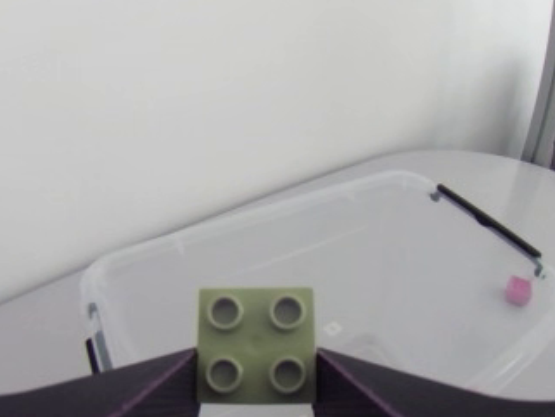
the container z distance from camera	245 mm.
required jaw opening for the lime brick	30 mm.
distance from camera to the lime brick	98 mm.
